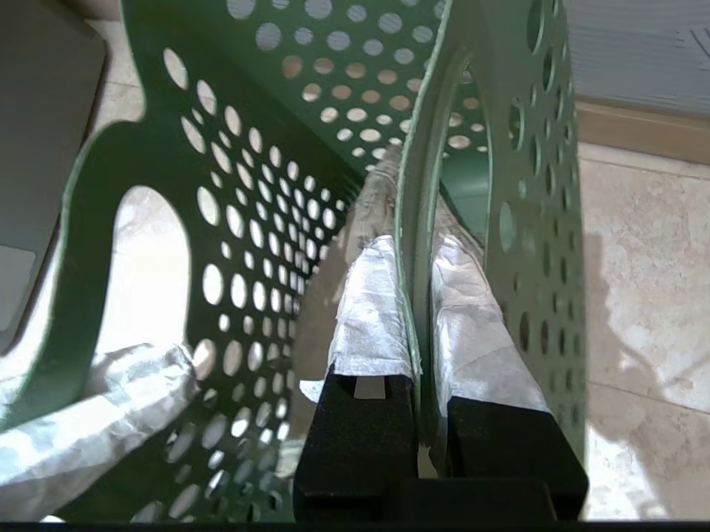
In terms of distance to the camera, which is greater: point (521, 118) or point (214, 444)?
point (214, 444)
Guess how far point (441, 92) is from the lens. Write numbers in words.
five inches
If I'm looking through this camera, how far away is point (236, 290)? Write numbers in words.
ten inches
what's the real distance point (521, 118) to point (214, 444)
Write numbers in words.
eight inches
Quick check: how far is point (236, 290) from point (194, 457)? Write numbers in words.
three inches
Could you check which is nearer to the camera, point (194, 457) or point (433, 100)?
point (433, 100)
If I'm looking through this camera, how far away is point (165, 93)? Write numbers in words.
eight inches
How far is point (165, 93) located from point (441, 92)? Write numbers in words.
five inches
